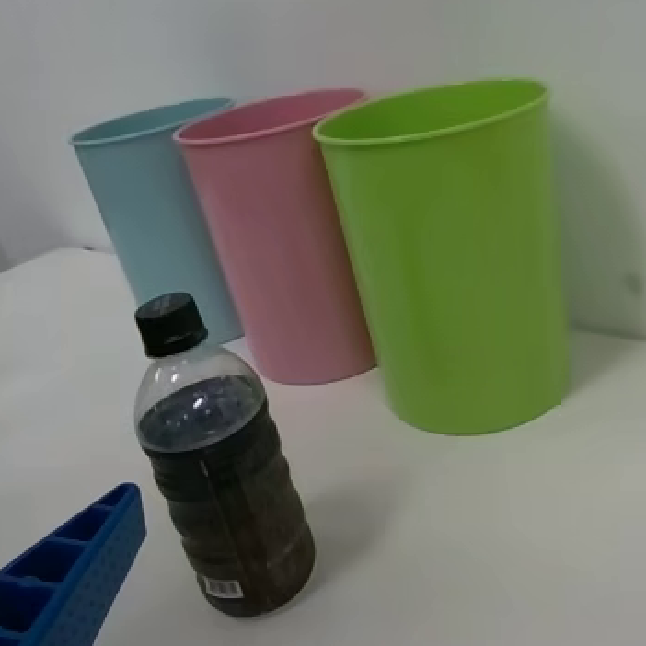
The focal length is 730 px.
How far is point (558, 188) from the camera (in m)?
0.58
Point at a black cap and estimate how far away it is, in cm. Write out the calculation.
Pixel: (170, 324)
Opposite edges: (140, 334), (200, 314)
Apparent size = sqrt((200 - 140)^2 + (334 - 314)^2) = 63 px
True size: about 3.0 cm
Depth = focal length * true size / apparent size = 730 * 3.0 / 63 = 34.8 cm
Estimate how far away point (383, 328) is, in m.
0.52
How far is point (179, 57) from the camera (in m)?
0.79
